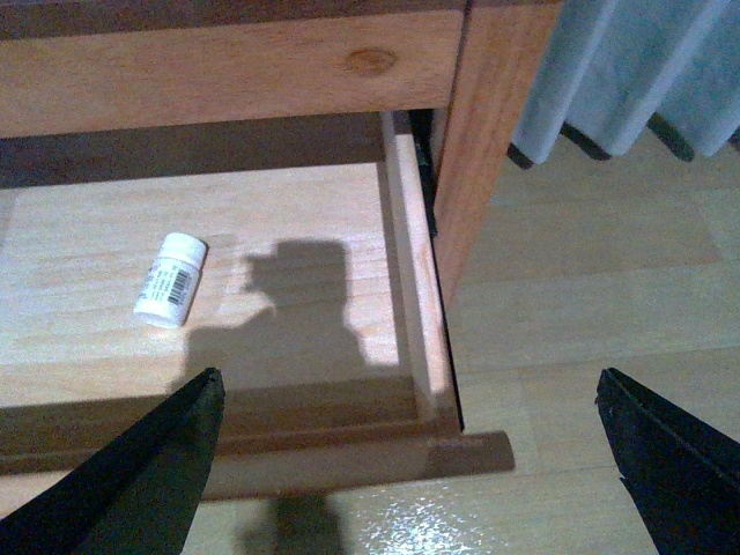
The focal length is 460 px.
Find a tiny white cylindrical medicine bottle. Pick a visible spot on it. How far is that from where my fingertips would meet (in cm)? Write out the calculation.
Where the fingertips would meet: pixel (406, 386), depth ~ 10.0 cm
Tiny white cylindrical medicine bottle: pixel (171, 279), depth ~ 28.3 cm
Ahead = object depth - fingertip depth = 28.3 - 10.0 = 18.3 cm
Right of the fingertips ~ -13.0 cm
Down from the fingertips ~ -2.5 cm
Straight-line distance = sqrt(ahead**2 + right**2 + down**2) = sqrt(18.3**2 + (-13.0)**2 + (-2.5)**2) = 22.6 cm
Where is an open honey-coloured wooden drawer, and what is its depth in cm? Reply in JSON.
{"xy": [411, 290], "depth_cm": 25.0}
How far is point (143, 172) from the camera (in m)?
0.350
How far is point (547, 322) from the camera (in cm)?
61.9
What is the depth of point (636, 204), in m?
0.704
